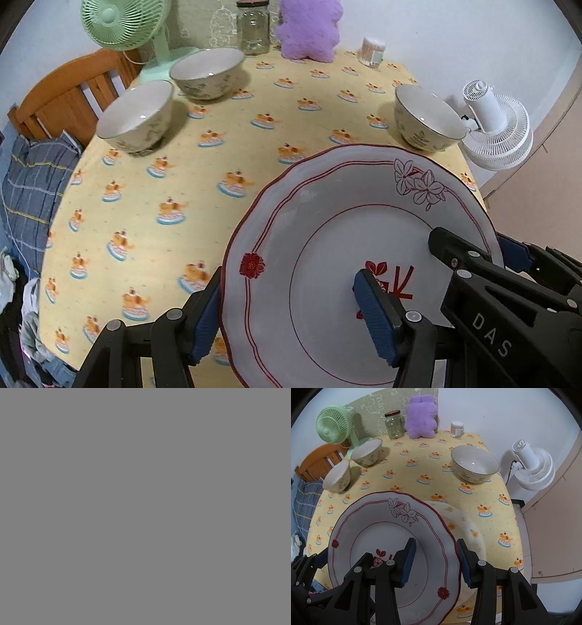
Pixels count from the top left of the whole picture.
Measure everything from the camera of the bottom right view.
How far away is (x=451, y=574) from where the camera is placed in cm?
8.8

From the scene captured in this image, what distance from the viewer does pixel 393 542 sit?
0.414ft

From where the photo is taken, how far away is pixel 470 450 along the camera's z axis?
0.894 feet

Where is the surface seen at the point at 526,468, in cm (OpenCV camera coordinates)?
(48.0, -23.6, 41.0)

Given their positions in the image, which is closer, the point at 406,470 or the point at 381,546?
the point at 381,546

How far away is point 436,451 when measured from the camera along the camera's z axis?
1.170ft

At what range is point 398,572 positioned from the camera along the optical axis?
0.225ft

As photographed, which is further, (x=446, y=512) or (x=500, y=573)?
(x=446, y=512)

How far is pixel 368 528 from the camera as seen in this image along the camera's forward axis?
129 millimetres

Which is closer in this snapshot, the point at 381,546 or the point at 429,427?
the point at 381,546

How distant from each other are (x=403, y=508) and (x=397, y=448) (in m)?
0.372

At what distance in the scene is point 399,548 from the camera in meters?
0.124

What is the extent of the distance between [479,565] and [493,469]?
0.248 meters

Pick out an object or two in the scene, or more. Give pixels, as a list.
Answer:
- white fan (531, 466)
- wooden panel (555, 506)

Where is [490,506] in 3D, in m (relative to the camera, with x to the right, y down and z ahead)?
(0.139, -0.017, 0.260)

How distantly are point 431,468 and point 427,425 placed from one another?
0.727ft

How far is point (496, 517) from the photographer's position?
0.809 feet

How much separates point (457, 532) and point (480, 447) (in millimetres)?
394
